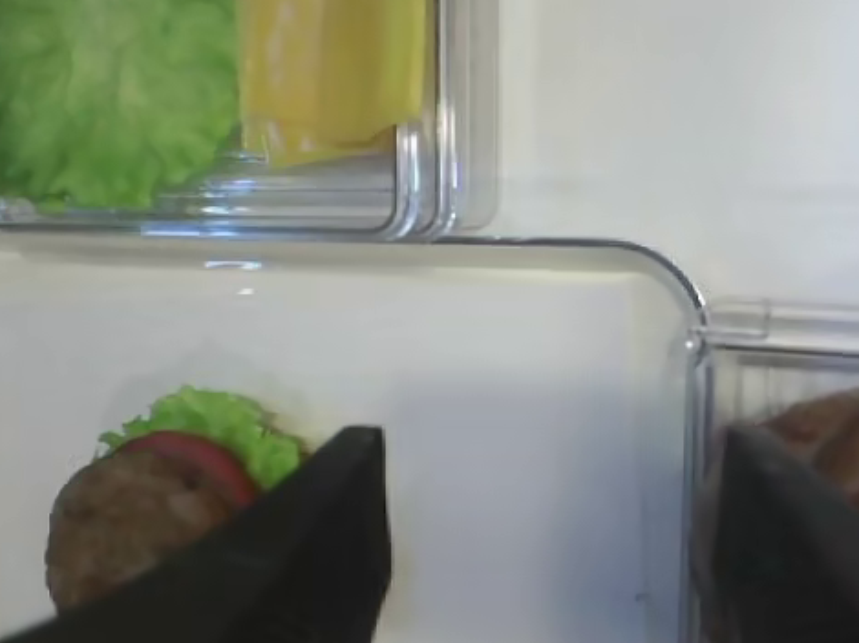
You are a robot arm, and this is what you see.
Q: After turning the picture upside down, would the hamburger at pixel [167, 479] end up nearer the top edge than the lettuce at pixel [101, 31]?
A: yes
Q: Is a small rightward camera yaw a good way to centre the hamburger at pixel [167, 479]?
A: no
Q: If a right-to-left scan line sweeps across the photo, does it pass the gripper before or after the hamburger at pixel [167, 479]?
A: before
